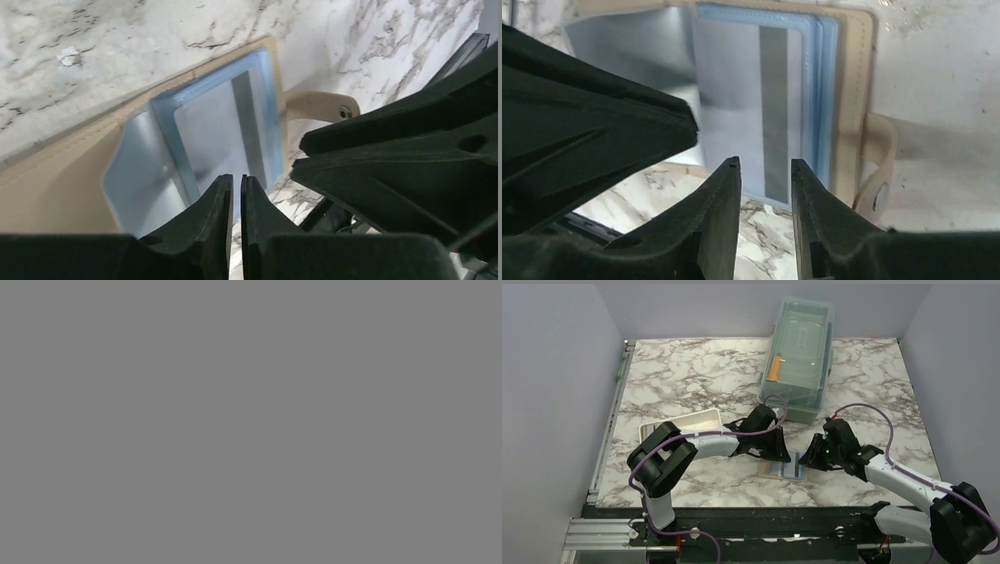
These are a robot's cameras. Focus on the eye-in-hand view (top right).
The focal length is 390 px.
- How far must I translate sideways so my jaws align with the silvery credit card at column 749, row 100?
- 0.8 cm left
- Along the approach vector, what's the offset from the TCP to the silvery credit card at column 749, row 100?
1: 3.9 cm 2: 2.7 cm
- 1
